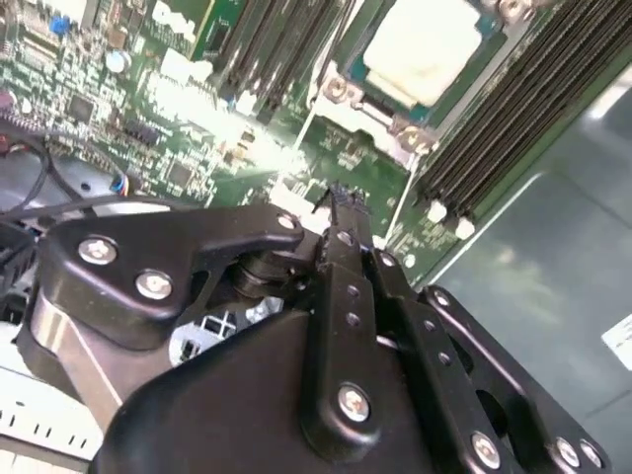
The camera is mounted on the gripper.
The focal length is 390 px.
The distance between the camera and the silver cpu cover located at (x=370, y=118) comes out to 19.4 cm.
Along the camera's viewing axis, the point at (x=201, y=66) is 17.0 cm out.
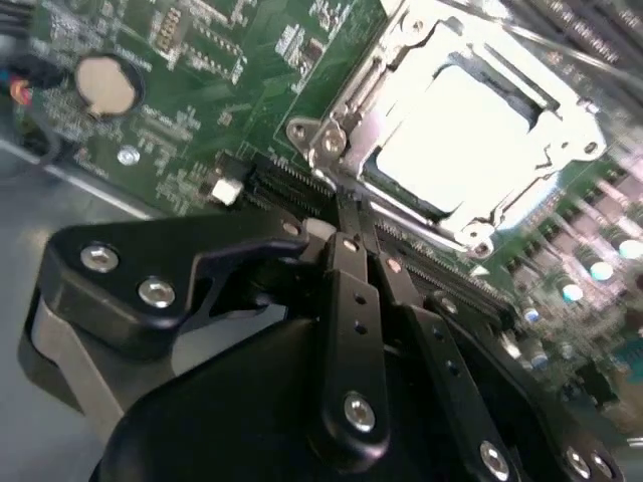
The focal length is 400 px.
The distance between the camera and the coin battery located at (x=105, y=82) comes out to 13.8 cm.
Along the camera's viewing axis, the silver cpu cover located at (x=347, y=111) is 14.0 cm out.
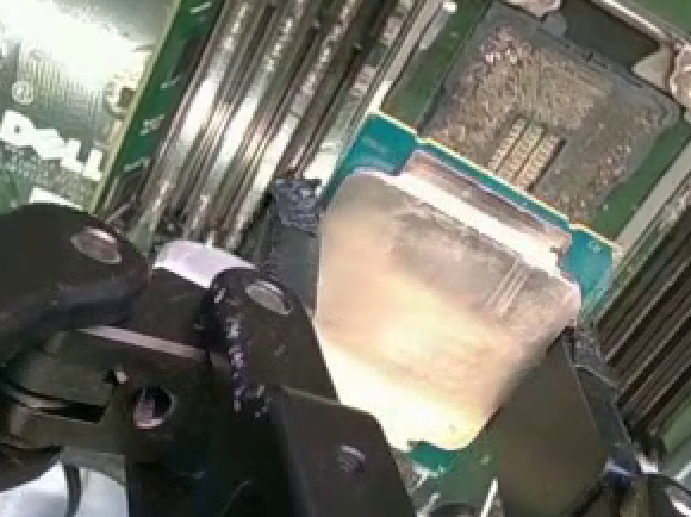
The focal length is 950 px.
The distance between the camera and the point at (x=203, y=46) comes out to 21.3 cm.
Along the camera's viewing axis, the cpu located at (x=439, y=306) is 14.5 cm out.
